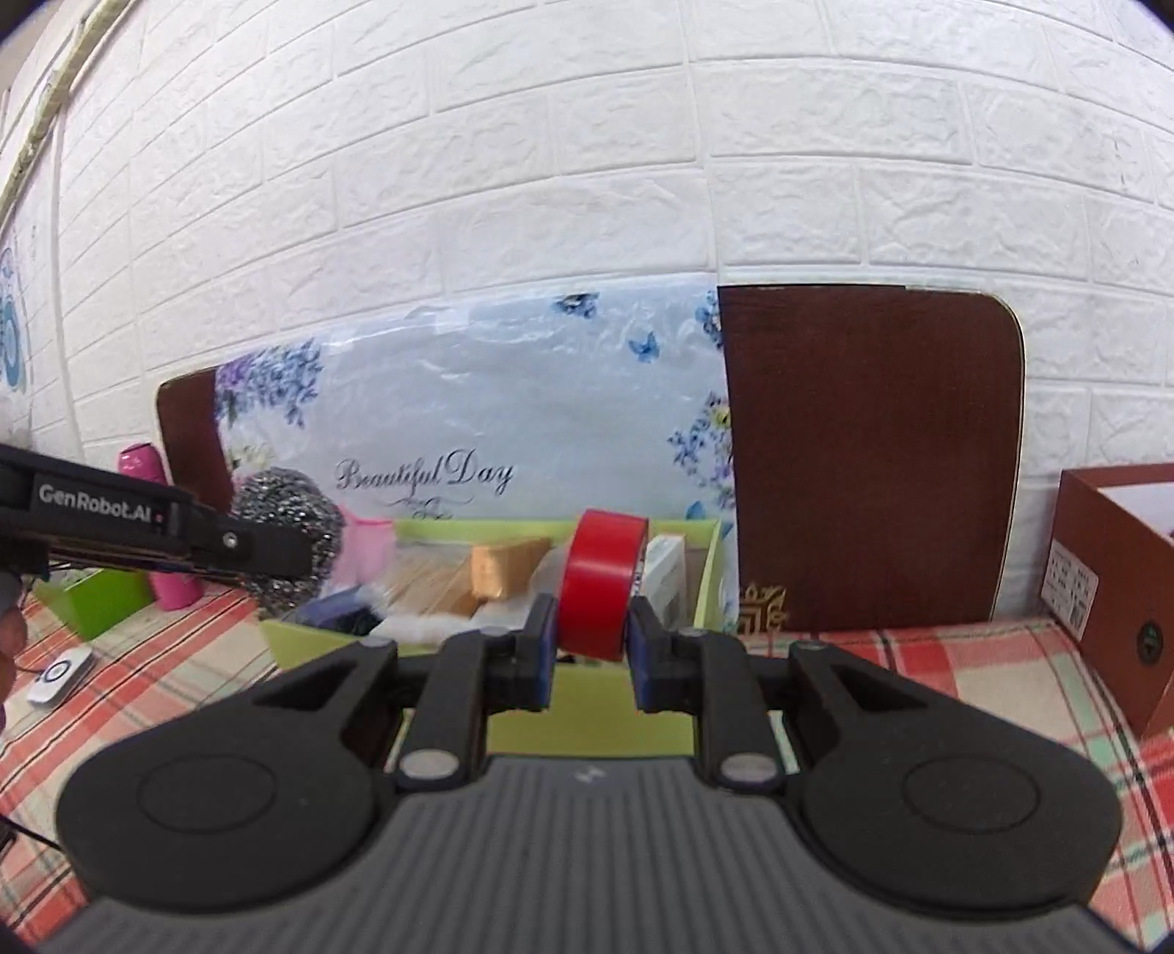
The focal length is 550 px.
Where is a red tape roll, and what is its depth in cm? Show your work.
Location: (605, 561)
Opposite edges: (564, 576), (633, 591)
Size in the image = sqrt((633 - 564)**2 + (591 - 576)**2) = 71 px
True size ~ 1.6 cm
Depth = focal length * true size / size in the image = 550 * 1.6 / 71 = 12.4 cm
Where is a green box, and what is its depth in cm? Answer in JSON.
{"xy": [593, 717], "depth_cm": 24.0}
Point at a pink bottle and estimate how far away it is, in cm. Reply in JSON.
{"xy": [177, 591], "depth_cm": 50.4}
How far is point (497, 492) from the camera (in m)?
0.41
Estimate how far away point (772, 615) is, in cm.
38.0
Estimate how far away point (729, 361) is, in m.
0.34
